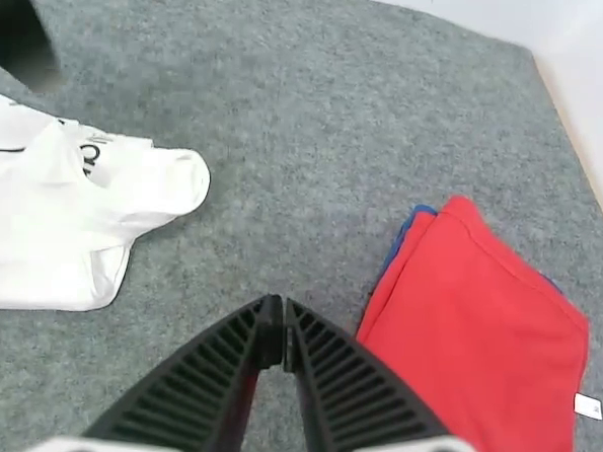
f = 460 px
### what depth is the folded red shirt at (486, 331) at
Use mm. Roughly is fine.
I'd estimate 321 mm.

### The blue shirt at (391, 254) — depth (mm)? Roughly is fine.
Roughly 335 mm from the viewpoint.

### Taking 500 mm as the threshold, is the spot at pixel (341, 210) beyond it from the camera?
no

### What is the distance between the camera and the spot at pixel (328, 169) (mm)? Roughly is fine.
Depth: 383 mm.

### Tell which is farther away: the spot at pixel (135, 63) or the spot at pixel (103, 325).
It's the spot at pixel (135, 63).

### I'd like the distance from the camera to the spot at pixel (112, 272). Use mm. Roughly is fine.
Roughly 277 mm from the viewpoint.

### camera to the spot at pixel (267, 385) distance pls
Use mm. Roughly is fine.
Its depth is about 277 mm.

